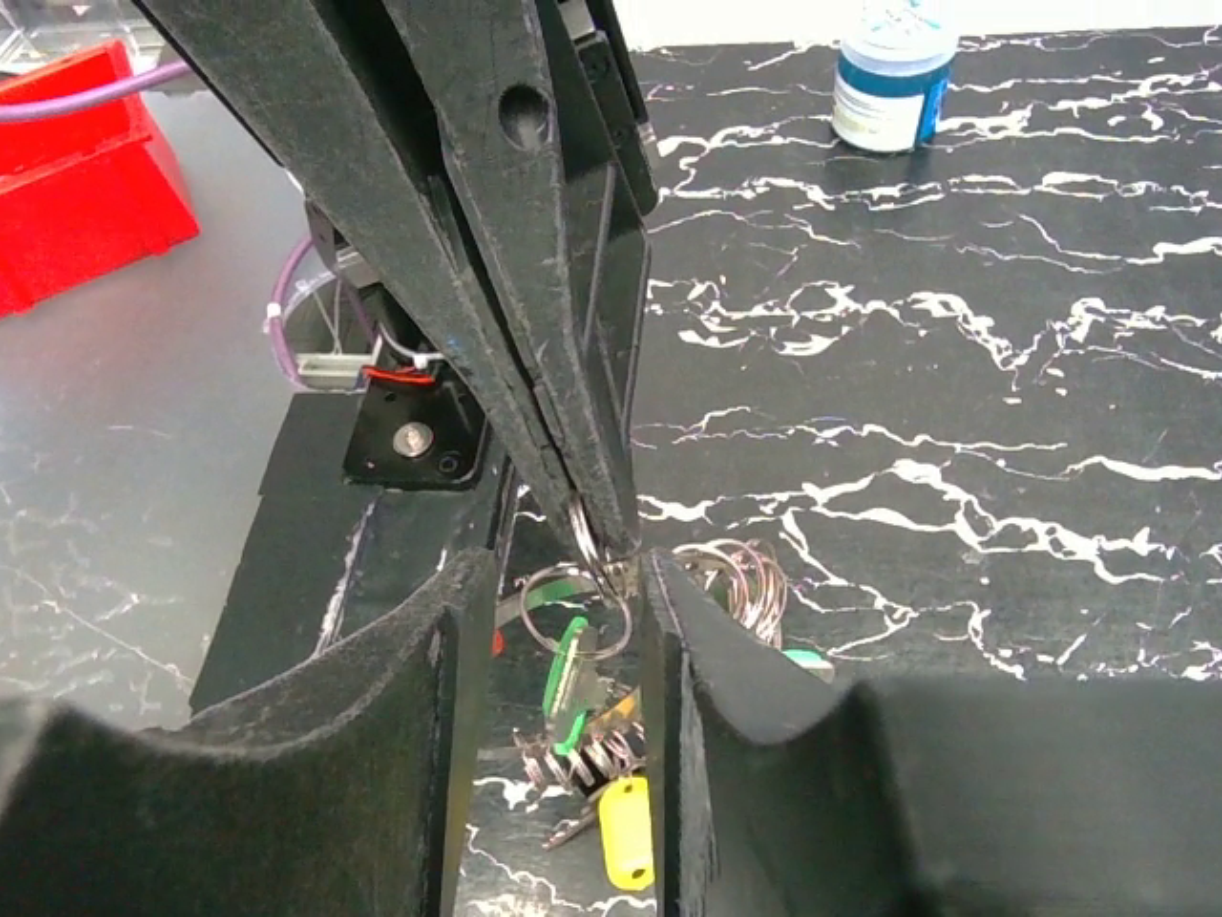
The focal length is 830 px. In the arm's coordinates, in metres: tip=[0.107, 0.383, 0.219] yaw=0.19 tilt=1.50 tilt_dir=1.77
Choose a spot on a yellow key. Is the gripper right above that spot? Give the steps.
Yellow key: pixel (623, 803)
Where the gripper would land: (638, 822)
Offset right in the picture ≈ -0.005 m
Offset up in the picture ≈ 0.003 m
Picture right, in the arm's axes = (cos(yaw), sin(yaw)) = (cos(0.19), sin(0.19)) = (0.982, 0.189)
Picture up, in the arm's axes = (-sin(yaw), cos(yaw)) = (-0.189, 0.982)
Move = offset right × picture right + offset up × picture up = -0.005 × (0.982, 0.189) + 0.003 × (-0.189, 0.982) = (-0.005, 0.002) m
Target = tip + move = (0.107, 0.383) + (-0.005, 0.002) = (0.102, 0.385) m
Distance to move = √((-0.005)² + 0.002²) = 0.005 m
Lined up (within 0.02 m)? 0.005 < 0.02, so yes
